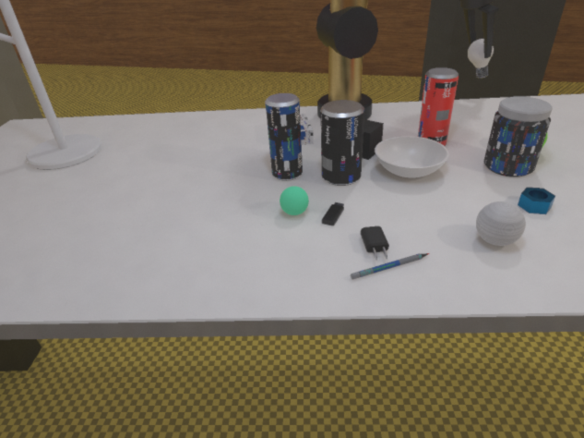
Prompt: Between the bulb at [479, 58] and the charger at [375, 240], which is at greater depth? Use a full sentence.
Response: Between the bulb at [479, 58] and the charger at [375, 240], the object deeper in the scene is the bulb.

Prompt: Is the plug at [333, 213] in front of point [578, 308], as seen from the camera? Yes or no?
Response: No

Prompt: Give the depth of the pen at [387, 265] relative to the camera. Use a full sentence.
Response: The depth at the pen at [387, 265] is 495 mm.

Prompt: What's the depth of point [354, 116] in this frame? Use a full sentence.
Response: The camera is separated from point [354, 116] by 598 mm.

Prompt: In three-dimensional space, how far apart are the bulb at [479, 58] and the plug at [333, 213]? Use a full sentence.
Response: The estimated distance from the plug at [333, 213] to the bulb at [479, 58] is 595 mm.

Prompt: How far does the pen at [387, 265] sit from point [446, 61]? Use a full sentence.
Response: Measured in 3D, the distance from point [446, 61] to the pen at [387, 265] is 1483 mm.

